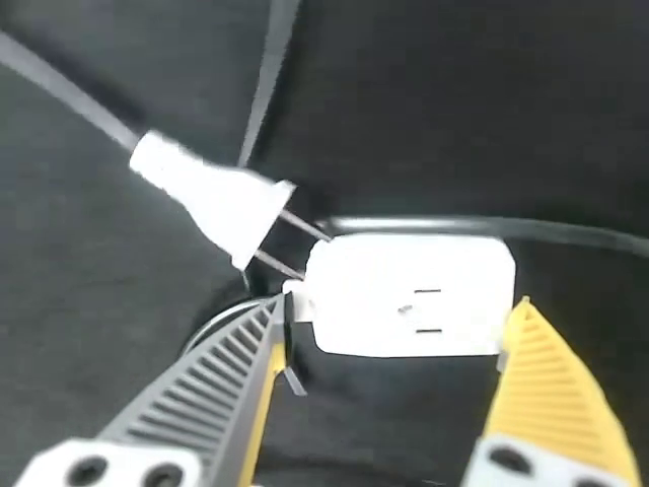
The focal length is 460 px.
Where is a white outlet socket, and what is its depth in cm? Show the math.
Pixel: (411, 294)
Edges: (296, 293), (512, 298)
Apparent span = sqrt((512 - 296)^2 + (298 - 293)^2) = 216 px
Real span: about 5.4 cm
Depth = focal length * real span / apparent span = 460 * 5.4 / 216 = 11.5 cm
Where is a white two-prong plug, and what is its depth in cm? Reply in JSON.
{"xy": [214, 198], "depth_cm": 11.1}
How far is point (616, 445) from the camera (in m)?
0.075
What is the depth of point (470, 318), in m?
0.115
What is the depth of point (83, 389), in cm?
14.8
